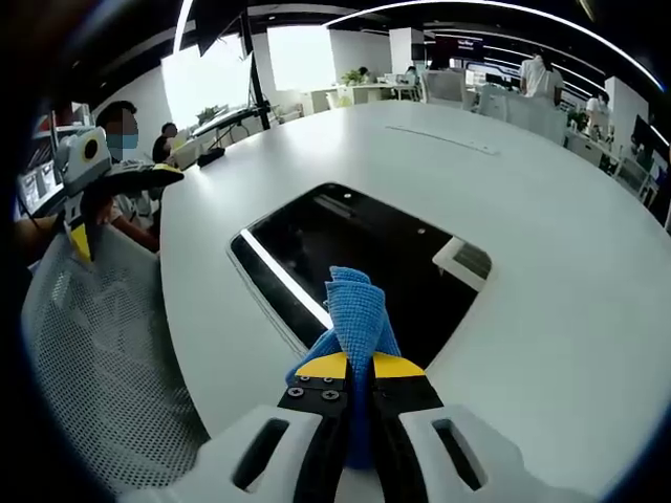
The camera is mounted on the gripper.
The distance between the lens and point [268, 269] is 191 mm.
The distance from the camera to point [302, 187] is 300 mm.
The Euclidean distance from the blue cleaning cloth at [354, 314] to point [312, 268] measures 90 mm.
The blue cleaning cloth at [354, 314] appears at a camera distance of 102 mm.
